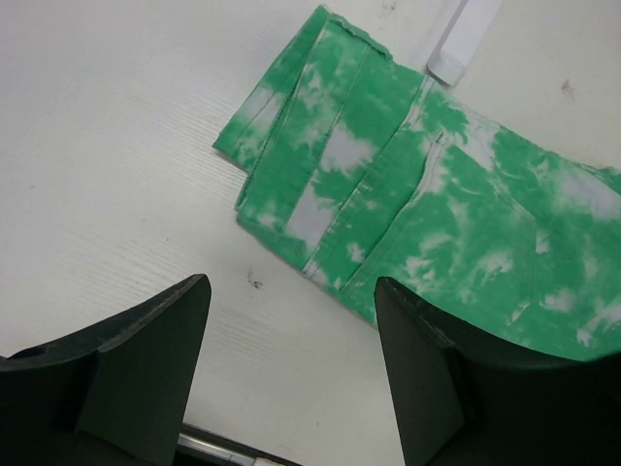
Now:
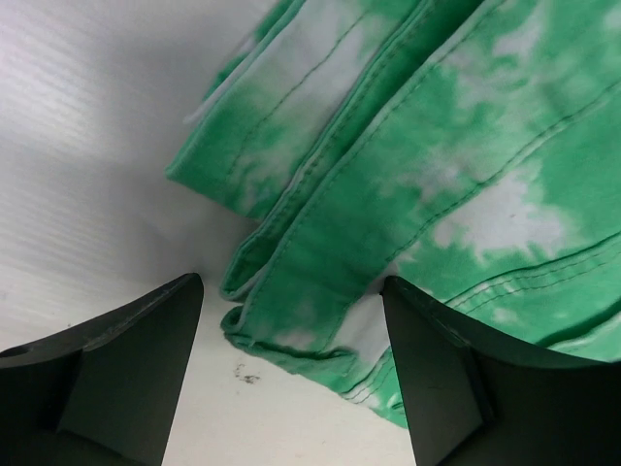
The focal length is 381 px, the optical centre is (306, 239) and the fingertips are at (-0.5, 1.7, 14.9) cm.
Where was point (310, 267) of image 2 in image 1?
[270, 184]
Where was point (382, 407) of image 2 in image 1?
[330, 284]
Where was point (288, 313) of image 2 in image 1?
[262, 205]
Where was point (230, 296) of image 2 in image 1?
[239, 208]
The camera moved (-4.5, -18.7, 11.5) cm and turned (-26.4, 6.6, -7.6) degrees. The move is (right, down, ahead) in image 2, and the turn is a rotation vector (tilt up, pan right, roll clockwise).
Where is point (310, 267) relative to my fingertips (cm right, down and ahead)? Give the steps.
Match in image 1: (270, 184)
Lens distortion: small
With the camera's turn undone = (270, 184) rotated by (26.4, -6.6, 7.6) degrees = (235, -36)
Disparity in y = -36 − 267 = -303 px
Pixels from centre = -36 − 239 = -275 px
Depth = (focal length × move down − pixels from centre × move ahead) / disparity = (381 × (-18.7) − (-275) × 11.5) / (-303) = (-7124.7 − (-3162.5)) / (-303) = -3962.2 / (-303) = 13.1 cm
Right of the camera = (x − centre x) × depth / focal length = (310 − 306) × 13.1 / 381 = 0.1 cm
Down from the camera = (y − centre y) × depth / focal length = (267 − 239) × 13.1 / 381 = 1.0 cm
Offset = (right, down, depth) − fingertips = (0.1, 1.0, 13.1) − (-0.5, 1.7, 14.9) = (0.6, -0.7, -1.8) cm
Would closing now pinch that exact spot? no
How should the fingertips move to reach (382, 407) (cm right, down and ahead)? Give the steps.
Match in image 1: (330, 284)
Lens distortion: small
With the camera's turn undone = (330, 284) rotated by (26.4, -6.6, 7.6) degrees = (291, 103)
Disparity in y = 103 − 407 = -304 px
Pixels from centre = 103 − 239 = -136 px
Depth = (focal length × move down − pixels from centre × move ahead) / disparity = (381 × (-18.7) − (-136) × 11.5) / (-304) = (-7124.7 − (-1564)) / (-304) = -5560.7 / (-304) = 18.3 cm
Right of the camera = (x − centre x) × depth / focal length = (382 − 306) × 18.3 / 381 = 3.7 cm
Down from the camera = (y − centre y) × depth / focal length = (407 − 239) × 18.3 / 381 = 8.1 cm
Offset = (right, down, depth) − fingertips = (3.7, 8.1, 18.3) − (-0.5, 1.7, 14.9) = (4.2, 6.4, 3.4) cm
Would closing now pinch that exact spot? no
